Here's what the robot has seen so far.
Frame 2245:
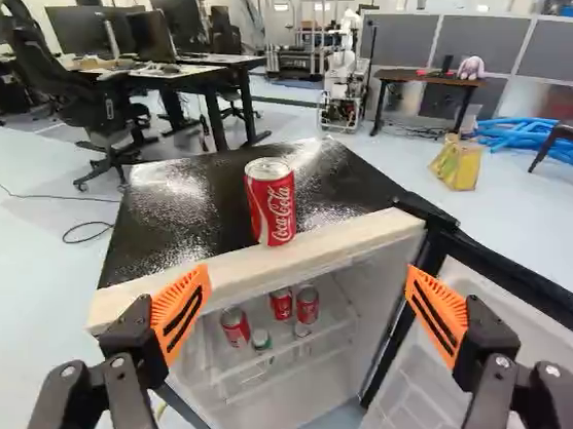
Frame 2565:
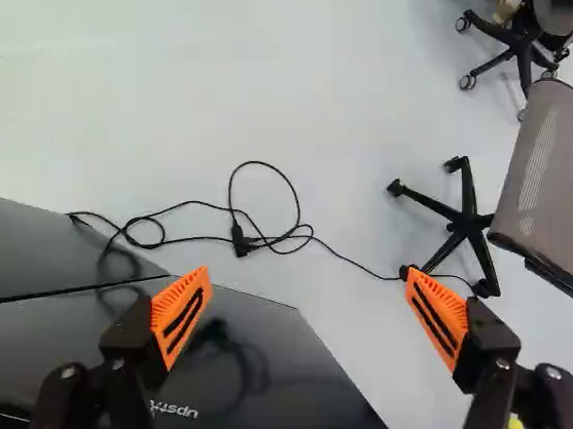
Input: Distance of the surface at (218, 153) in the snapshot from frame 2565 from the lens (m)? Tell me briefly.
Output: Roughly 1.03 m.
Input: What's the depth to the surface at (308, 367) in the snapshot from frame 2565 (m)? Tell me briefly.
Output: Estimated at 0.37 m.
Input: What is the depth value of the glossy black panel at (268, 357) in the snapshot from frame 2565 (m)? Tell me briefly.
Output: 0.36 m or so.
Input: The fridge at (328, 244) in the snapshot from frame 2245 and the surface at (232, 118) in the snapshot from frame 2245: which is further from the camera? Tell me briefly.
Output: It's the surface at (232, 118) in the snapshot from frame 2245.
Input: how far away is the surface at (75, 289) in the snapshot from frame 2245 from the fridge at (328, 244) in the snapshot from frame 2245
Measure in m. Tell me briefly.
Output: Roughly 1.46 m in a straight line.
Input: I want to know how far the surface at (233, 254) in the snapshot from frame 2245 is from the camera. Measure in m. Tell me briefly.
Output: The surface at (233, 254) in the snapshot from frame 2245 sits about 0.32 m away.
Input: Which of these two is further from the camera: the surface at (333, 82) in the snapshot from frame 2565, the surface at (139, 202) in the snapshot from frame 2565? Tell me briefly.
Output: The surface at (333, 82) in the snapshot from frame 2565 is the farther one.
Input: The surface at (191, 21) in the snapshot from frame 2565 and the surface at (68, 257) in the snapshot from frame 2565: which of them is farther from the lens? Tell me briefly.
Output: The surface at (191, 21) in the snapshot from frame 2565 is more distant.
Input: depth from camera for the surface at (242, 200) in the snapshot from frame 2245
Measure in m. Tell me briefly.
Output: Looks like 0.44 m.
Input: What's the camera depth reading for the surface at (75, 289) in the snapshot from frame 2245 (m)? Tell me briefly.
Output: Around 1.25 m.
